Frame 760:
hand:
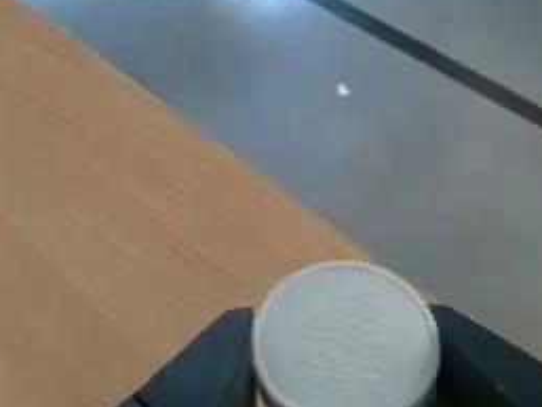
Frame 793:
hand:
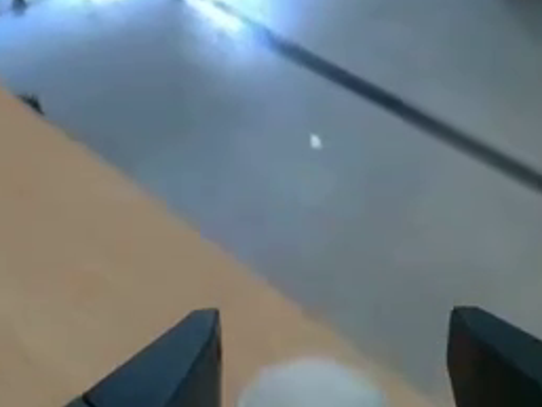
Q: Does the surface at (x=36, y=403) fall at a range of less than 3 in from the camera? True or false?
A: False
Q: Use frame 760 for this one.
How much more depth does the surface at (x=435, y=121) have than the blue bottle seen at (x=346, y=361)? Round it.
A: The gap is 61 in.
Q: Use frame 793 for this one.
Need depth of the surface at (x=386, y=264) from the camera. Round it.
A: Close to 58 in.
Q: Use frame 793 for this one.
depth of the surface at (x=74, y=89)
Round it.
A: About 74 in.
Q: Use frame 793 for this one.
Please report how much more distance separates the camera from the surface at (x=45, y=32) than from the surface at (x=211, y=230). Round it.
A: My estimate is 21 in.
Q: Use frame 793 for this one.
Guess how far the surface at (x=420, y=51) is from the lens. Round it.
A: I'd estimate 82 in.
